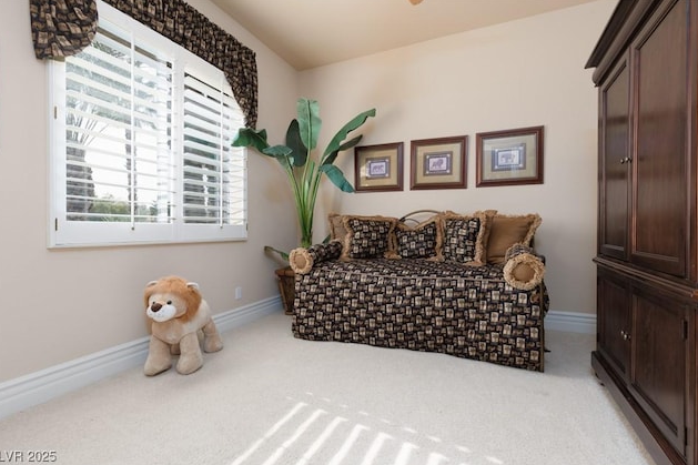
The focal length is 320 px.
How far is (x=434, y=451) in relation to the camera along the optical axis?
1253mm

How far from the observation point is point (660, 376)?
1178 mm

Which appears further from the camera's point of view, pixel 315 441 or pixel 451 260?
pixel 451 260

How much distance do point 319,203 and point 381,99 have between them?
1.36 m

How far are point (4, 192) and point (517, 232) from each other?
323 centimetres

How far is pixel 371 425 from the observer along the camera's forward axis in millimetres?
1412

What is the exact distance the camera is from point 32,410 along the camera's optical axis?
5.08 ft

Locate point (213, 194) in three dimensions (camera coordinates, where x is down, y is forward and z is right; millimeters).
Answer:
(-314, 2654, -1127)

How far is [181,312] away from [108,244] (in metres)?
0.60

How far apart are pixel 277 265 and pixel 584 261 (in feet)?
9.45

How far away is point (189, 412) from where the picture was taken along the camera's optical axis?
4.94 feet

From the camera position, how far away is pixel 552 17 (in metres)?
2.79

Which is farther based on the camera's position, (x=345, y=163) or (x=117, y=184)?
(x=345, y=163)

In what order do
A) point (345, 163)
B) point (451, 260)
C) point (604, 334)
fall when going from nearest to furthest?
point (604, 334) < point (451, 260) < point (345, 163)

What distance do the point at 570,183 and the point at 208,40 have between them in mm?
3244

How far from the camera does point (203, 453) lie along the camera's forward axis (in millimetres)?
1238

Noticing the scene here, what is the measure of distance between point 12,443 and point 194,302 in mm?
926

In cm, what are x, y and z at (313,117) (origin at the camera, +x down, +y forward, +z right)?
(-113, 313, -35)

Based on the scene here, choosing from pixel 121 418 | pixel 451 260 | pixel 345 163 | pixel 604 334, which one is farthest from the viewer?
pixel 345 163

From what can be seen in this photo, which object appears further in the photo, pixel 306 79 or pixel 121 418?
pixel 306 79

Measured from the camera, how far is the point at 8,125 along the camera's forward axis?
1.53 metres

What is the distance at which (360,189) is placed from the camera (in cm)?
361

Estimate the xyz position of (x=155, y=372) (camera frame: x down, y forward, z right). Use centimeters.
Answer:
(83, 189, -115)
